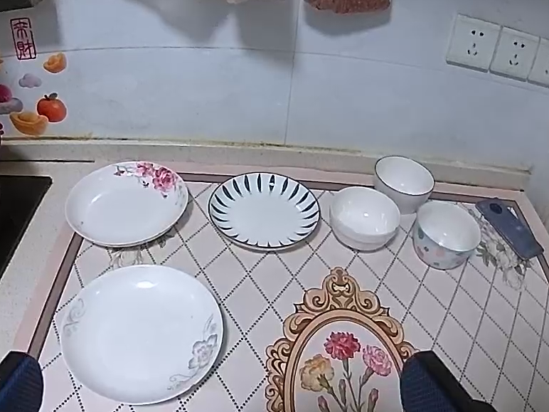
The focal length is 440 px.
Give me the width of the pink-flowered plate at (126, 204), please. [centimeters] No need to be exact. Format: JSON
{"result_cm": 21}
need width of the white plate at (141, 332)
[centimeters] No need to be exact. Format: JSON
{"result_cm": 21}
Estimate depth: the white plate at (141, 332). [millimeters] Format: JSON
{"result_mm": 538}
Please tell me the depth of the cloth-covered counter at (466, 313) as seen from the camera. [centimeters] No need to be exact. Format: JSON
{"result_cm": 56}
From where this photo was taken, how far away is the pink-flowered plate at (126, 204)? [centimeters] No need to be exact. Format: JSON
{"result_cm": 72}
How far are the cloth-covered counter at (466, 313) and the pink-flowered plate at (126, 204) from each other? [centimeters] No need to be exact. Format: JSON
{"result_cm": 57}
